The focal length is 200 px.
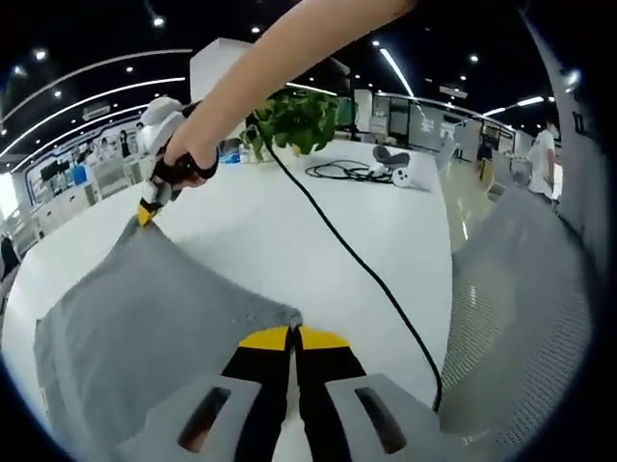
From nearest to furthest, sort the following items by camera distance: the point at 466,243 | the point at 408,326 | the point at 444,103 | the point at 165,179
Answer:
the point at 408,326 → the point at 165,179 → the point at 466,243 → the point at 444,103

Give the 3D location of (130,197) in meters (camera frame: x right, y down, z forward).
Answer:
(-0.657, -0.140, 0.577)

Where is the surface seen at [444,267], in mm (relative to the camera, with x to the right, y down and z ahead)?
(228, 52, 263)

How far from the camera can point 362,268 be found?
270 millimetres

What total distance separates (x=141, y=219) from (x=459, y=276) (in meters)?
0.51

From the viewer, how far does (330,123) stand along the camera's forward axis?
2.130 ft

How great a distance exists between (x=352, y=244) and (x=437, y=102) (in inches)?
253.93

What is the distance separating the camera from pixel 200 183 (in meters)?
0.27

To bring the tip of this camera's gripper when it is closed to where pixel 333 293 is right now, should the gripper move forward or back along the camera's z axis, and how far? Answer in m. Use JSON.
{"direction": "forward", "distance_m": 0.108}

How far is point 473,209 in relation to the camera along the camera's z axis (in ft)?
8.08

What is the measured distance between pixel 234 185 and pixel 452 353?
0.63m

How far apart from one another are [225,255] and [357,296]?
0.20 meters

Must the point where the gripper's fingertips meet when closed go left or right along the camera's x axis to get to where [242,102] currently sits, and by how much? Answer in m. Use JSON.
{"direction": "left", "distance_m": 0.057}

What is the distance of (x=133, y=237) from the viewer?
246mm

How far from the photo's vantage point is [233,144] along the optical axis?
840 mm

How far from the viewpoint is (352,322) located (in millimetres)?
196

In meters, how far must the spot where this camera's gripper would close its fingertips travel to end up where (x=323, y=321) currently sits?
0.09

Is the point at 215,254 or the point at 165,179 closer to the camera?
the point at 165,179

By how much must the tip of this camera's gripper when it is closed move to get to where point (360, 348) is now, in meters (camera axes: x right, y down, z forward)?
(0.059, 0.060, 0.044)

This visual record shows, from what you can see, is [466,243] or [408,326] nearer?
[408,326]

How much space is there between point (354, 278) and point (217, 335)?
0.17 m

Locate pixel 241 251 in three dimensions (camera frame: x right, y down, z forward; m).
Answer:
(-0.090, 0.027, 0.300)

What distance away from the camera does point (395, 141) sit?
5212mm

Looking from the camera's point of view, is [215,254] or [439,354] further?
[215,254]

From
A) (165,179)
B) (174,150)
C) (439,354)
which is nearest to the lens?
(439,354)

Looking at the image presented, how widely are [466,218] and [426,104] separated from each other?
166.64 inches

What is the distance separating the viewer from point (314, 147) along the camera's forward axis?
2.578ft
